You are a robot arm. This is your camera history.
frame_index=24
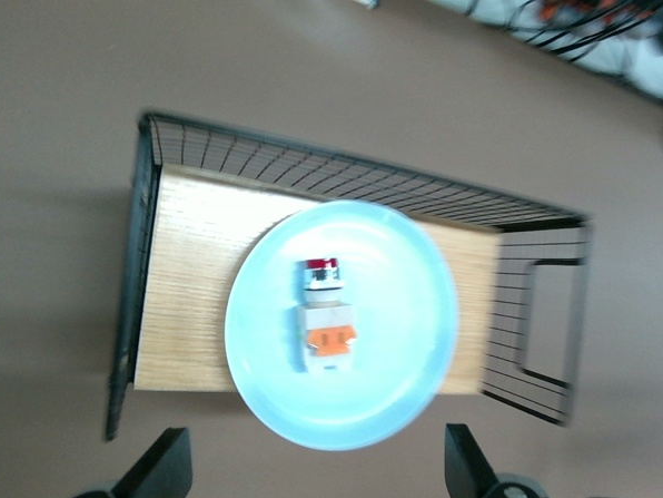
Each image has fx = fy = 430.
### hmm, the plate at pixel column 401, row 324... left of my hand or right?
right

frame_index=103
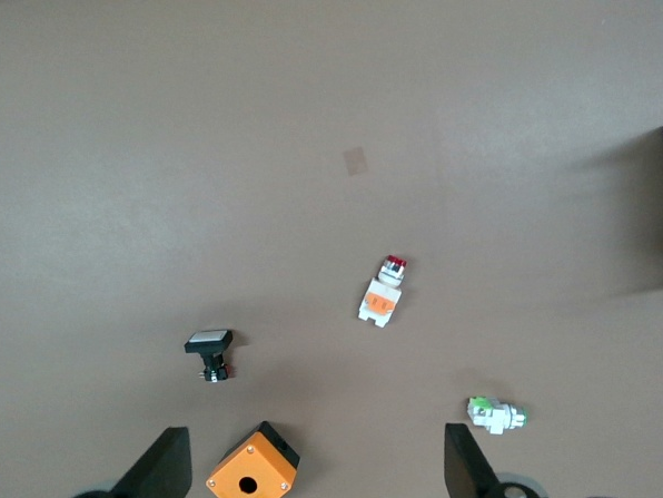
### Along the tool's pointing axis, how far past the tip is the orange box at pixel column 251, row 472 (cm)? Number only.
31.2

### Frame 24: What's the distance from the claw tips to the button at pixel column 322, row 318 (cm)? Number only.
14.8

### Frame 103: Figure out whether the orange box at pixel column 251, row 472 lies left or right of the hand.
left

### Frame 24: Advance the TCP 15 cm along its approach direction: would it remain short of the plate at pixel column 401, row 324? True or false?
True.

